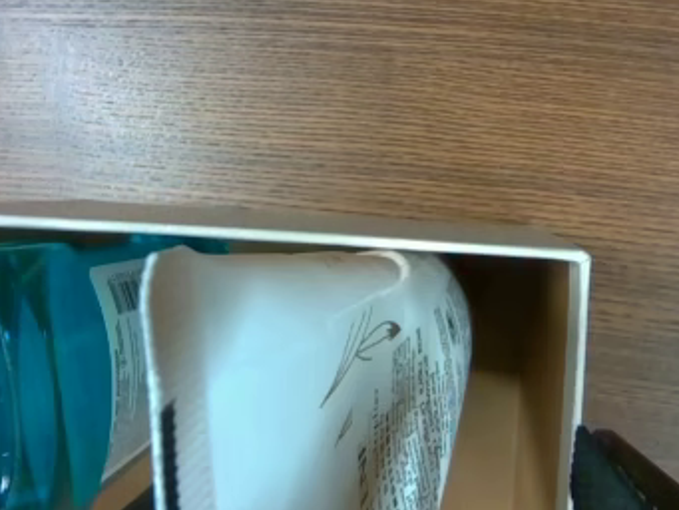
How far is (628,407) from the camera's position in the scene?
24.6cm

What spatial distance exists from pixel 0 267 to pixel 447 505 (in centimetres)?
18.9

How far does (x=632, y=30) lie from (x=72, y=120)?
22.6 cm

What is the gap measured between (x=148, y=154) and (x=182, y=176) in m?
0.016

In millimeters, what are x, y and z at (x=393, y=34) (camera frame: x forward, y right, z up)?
(249, 21, 86)

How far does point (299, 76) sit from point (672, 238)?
16.0 cm

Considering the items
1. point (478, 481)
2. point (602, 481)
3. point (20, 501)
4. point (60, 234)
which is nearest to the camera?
point (602, 481)

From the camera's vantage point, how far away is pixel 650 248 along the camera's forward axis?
0.238m

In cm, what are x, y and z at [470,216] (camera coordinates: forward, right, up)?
(25.0, 5.2, 1.5)

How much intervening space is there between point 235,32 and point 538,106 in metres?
0.123

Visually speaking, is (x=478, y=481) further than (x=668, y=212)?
Yes

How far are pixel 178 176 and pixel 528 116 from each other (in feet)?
0.466

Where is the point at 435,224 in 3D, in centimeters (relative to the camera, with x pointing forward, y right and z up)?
(23.7, 3.6, 1.1)

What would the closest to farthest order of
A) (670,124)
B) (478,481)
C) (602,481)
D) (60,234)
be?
1. (602,481)
2. (60,234)
3. (670,124)
4. (478,481)

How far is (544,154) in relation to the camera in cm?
24.2

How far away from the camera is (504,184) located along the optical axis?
24.6cm

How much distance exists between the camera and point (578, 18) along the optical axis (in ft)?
0.770

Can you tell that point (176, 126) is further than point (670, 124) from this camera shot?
Yes

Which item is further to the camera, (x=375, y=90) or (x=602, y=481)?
(x=375, y=90)

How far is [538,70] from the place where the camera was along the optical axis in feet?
0.786

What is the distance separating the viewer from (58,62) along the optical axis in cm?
27.5

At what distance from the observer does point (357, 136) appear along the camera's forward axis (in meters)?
0.255

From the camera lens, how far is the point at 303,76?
257 millimetres
